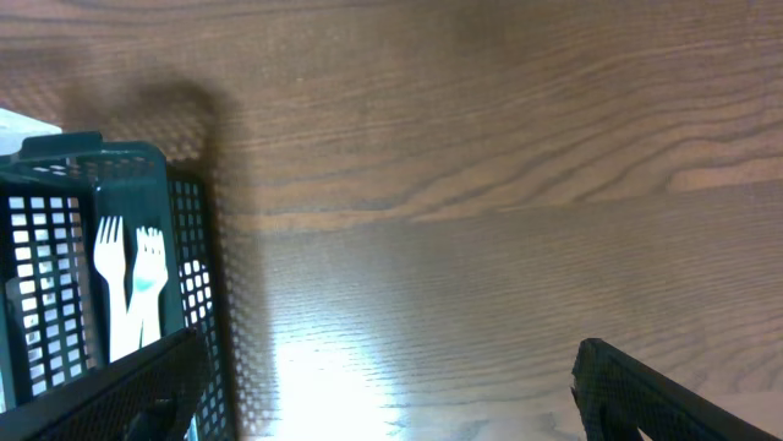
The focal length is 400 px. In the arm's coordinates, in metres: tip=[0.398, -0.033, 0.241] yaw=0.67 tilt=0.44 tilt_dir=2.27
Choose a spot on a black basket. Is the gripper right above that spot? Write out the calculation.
Black basket: pixel (77, 178)
Going straight down, the gripper lands at: (393, 262)
Offset right in the image ≈ -0.254 m
Offset up in the image ≈ 0.069 m
Image right, in the arm's axes = (cos(yaw), sin(yaw)) = (cos(0.67), sin(0.67)) = (0.784, 0.621)
Image up, in the arm's axes = (-sin(yaw), cos(yaw)) = (-0.621, 0.784)
Move = offset right × image right + offset up × image up = -0.254 × (0.784, 0.621) + 0.069 × (-0.621, 0.784) = (-0.242, -0.104) m
New position = tip + move = (0.398, -0.033) + (-0.242, -0.104) = (0.156, -0.137) m
Length of the move = √((-0.242)² + (-0.104)²) = 0.263 m
Lined up (within 0.02 m)? 0.263 ≥ 0.02, so no
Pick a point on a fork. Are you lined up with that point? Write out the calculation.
Fork: pixel (110, 249)
Going straight down, the gripper lands at: (393, 262)
Offset right in the image ≈ -0.245 m
Offset up in the image ≈ 0.011 m
Image right, in the arm's axes = (cos(yaw), sin(yaw)) = (cos(0.67), sin(0.67)) = (0.784, 0.621)
Image up, in the arm's axes = (-sin(yaw), cos(yaw)) = (-0.621, 0.784)
Move = offset right × image right + offset up × image up = -0.245 × (0.784, 0.621) + 0.011 × (-0.621, 0.784) = (-0.199, -0.144) m
New position = tip + move = (0.398, -0.033) + (-0.199, -0.144) = (0.199, -0.177) m
Length of the move = √((-0.199)² + (-0.144)²) = 0.246 m
Lined up (within 0.02 m)? 0.246 ≥ 0.02, so no
